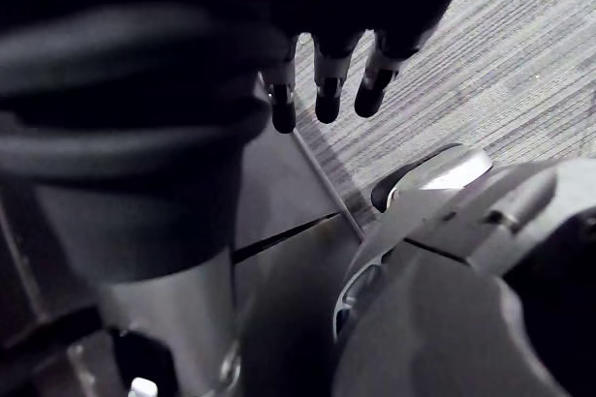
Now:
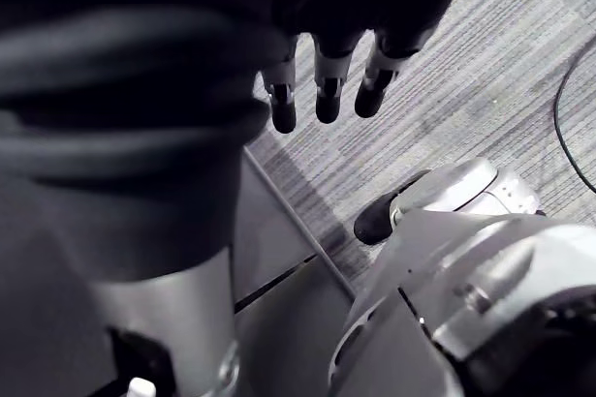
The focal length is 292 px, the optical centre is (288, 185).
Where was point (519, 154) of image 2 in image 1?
[555, 134]
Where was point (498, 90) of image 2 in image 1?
[542, 65]
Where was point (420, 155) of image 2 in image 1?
[450, 127]
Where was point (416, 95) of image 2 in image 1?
[454, 62]
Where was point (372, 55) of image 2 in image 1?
on the gripper
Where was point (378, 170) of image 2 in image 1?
[403, 140]
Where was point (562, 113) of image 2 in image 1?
out of view
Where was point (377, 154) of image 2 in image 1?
[404, 123]
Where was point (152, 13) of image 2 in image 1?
on the gripper
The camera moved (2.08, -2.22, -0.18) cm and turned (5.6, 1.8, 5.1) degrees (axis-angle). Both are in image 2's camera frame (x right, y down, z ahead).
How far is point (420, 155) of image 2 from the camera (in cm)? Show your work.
Match in image 1: (450, 127)
Lens distortion: small
With the camera's turn undone = (450, 127) rotated by (-5.6, -1.8, -5.1) degrees = (431, 144)
Shift in x = 431 - 420 = 11 px
Pixels from centre = 431 - 288 = 143 px
Depth = (focal length · move right - pixels from centre · move ahead) / shift = (292 · 2.08 - 143 · (-0.18)) / 11 = (607.36 - (-25.74)) / 11 = 633.1 / 11 = 57.6 cm
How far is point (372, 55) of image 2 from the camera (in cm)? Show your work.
Match in image 1: it moves with the camera, so can't triangulate
Depth ≈ 14.2 cm
